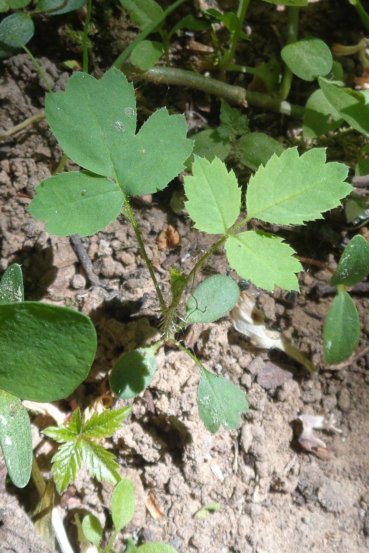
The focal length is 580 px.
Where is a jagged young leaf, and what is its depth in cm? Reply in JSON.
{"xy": [114, 135], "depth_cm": 11.8}
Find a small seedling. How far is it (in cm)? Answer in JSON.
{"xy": [206, 187], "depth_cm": 11.6}
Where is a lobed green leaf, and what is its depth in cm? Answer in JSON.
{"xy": [296, 187], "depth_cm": 11.7}
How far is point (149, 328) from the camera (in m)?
0.14
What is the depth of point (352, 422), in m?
0.14
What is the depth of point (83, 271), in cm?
14.3
